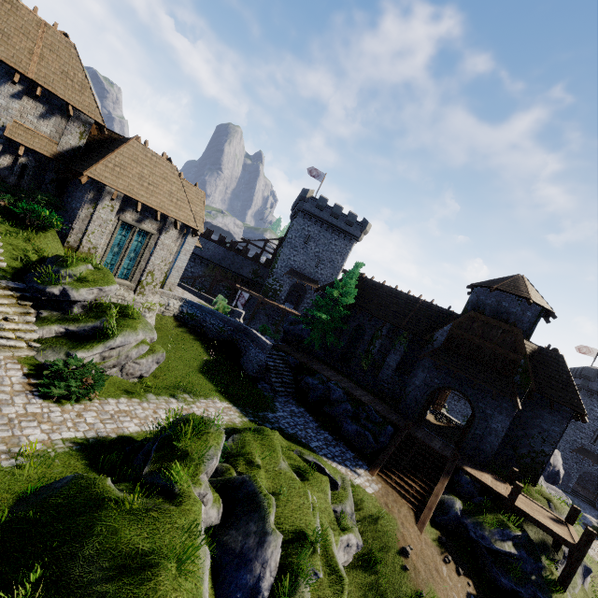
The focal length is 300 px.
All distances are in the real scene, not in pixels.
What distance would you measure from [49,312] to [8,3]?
15.2 metres

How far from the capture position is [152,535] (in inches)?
229

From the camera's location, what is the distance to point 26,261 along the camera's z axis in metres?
13.5

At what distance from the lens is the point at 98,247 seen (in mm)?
16938

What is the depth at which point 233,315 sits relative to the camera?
3303 cm

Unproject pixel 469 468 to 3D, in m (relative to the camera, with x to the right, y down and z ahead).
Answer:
(10.10, 10.04, 17.70)

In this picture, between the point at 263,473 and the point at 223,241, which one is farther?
the point at 223,241

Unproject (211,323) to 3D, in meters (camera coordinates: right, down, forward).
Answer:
(-6.96, 1.97, 23.83)

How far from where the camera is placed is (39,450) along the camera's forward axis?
7848mm

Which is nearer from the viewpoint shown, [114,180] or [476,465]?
[114,180]

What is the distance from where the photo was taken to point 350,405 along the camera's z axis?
65.2 ft

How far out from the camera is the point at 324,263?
46094 millimetres

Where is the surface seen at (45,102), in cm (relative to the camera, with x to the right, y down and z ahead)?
(-1313, -1018, 1548)

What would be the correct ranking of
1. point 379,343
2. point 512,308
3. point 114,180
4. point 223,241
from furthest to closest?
1. point 223,241
2. point 379,343
3. point 512,308
4. point 114,180

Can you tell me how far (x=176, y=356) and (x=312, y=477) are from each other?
37.1 feet

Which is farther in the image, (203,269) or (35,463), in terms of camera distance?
(203,269)

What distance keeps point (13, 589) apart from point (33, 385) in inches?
265

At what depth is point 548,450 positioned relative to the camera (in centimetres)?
1962

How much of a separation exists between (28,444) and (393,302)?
84.5ft

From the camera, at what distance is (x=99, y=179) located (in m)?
15.5

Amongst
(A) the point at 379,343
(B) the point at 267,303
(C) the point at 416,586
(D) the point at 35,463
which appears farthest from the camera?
(B) the point at 267,303

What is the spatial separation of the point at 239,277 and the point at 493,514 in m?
39.1

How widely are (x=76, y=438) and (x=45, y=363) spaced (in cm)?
368
